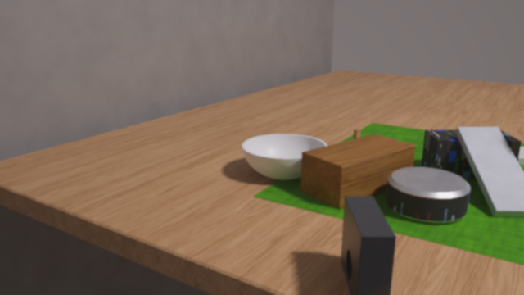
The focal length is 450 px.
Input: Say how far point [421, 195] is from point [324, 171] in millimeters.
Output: 105 millimeters.
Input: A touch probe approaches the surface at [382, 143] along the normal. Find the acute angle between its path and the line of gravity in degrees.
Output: 0°.
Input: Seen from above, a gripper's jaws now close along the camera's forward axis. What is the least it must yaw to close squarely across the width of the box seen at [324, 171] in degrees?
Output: 37°.
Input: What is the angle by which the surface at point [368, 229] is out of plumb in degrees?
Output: 90°.
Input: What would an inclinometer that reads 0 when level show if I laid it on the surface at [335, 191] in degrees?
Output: 90°.
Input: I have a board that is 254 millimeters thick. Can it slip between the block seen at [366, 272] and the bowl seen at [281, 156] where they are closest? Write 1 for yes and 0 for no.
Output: 0
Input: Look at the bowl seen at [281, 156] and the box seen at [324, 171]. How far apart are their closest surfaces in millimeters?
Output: 5 millimeters.
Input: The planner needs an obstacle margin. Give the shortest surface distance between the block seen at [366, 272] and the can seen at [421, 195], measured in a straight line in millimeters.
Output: 99 millimeters.
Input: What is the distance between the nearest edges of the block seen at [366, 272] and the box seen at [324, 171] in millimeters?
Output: 106 millimeters.
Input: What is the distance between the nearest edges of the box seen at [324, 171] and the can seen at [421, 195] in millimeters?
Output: 12 millimeters.
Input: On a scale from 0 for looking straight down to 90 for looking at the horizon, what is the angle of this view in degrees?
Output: 73°.
